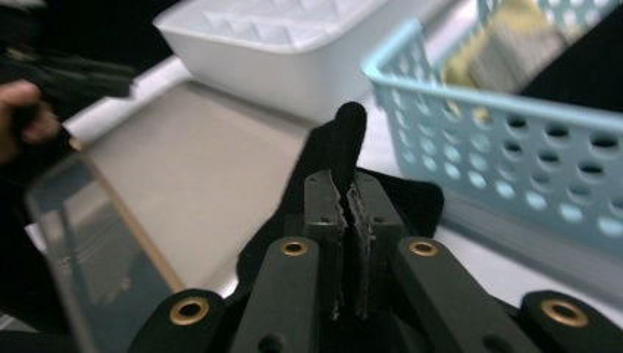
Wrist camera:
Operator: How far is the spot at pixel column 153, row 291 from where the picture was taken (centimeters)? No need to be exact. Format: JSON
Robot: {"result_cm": 22}
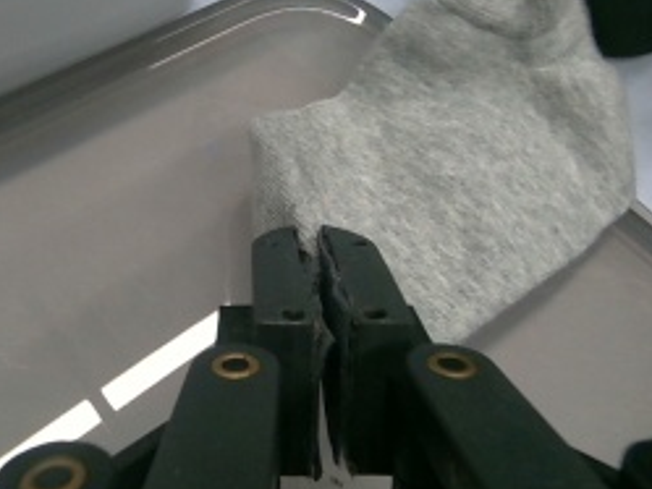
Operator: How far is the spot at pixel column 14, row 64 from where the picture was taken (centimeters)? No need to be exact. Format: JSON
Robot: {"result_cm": 14}
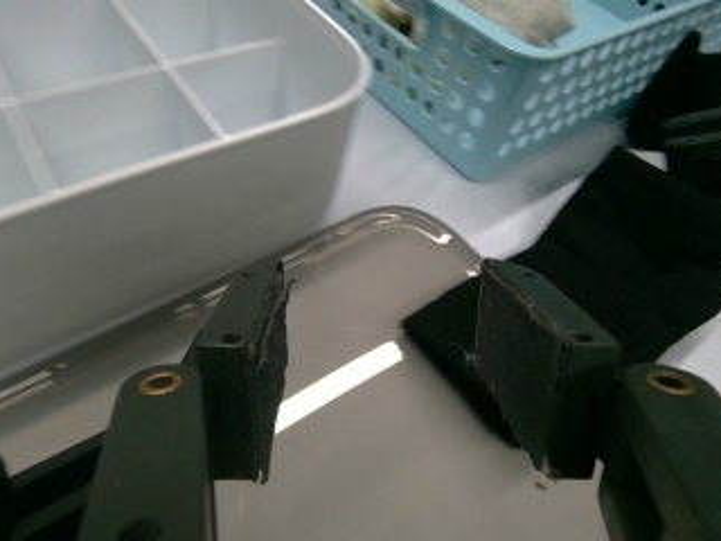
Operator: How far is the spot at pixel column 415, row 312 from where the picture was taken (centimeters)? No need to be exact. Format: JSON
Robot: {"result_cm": 21}
